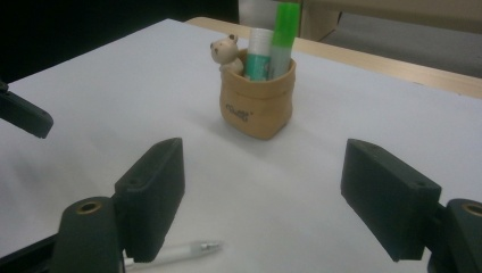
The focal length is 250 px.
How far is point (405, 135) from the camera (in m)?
0.272
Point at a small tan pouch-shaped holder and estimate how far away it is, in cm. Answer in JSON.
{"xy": [255, 101], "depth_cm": 24.8}
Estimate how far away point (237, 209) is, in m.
0.223
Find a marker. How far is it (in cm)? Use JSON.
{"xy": [287, 24], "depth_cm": 23.6}
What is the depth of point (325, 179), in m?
0.239
